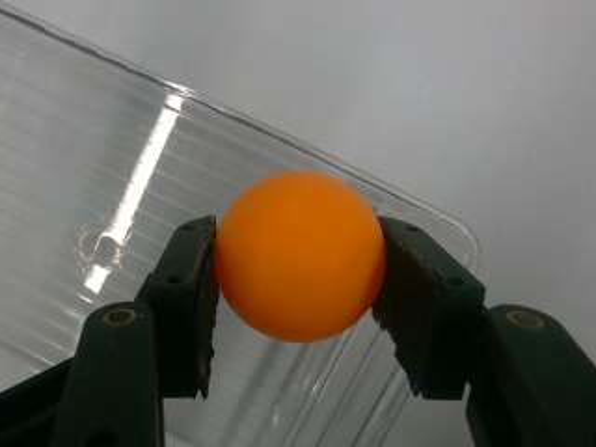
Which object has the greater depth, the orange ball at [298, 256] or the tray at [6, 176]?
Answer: The tray.
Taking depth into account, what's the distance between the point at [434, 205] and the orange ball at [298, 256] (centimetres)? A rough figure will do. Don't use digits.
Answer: Fourteen centimetres.
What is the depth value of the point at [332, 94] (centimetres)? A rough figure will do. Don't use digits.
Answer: Nineteen centimetres.
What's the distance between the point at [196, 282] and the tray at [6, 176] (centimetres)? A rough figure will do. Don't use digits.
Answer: Eighteen centimetres.
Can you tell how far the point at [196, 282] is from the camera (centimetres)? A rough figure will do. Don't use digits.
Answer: Seven centimetres.
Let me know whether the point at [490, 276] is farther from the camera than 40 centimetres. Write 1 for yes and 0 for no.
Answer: 0
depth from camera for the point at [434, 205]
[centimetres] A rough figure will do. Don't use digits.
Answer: Nineteen centimetres.
